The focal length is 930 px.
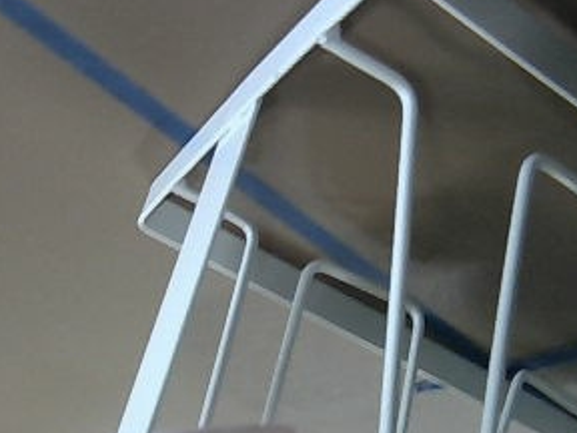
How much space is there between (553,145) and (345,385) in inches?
6.35

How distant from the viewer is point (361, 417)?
1.285 ft

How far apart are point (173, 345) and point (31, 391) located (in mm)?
273

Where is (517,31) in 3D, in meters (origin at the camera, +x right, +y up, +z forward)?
(0.049, 0.039, 0.205)

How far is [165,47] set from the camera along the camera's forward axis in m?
0.246

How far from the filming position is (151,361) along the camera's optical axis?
0.208 m

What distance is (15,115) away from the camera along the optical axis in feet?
0.921

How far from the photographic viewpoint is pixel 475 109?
0.783 ft

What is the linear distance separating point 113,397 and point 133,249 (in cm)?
13.3

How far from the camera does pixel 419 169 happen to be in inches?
10.26

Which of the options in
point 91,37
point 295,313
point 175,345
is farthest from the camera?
point 295,313

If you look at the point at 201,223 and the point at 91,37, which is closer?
the point at 201,223

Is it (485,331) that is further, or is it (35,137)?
(485,331)

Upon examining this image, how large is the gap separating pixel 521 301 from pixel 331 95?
0.102 metres

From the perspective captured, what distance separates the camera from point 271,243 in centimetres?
30.4

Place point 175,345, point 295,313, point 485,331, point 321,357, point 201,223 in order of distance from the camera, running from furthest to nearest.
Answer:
point 321,357 > point 485,331 > point 295,313 > point 201,223 > point 175,345

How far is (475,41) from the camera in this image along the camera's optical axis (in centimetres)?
22.3

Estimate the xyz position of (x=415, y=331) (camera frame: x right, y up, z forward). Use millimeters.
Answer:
(43, -39, 311)

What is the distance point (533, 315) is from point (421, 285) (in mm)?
38

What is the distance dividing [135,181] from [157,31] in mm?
65

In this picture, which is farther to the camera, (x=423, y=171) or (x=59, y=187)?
(x=59, y=187)

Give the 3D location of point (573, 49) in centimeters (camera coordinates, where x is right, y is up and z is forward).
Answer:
(6.4, 3.7, 21.5)

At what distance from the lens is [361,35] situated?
22.8 centimetres
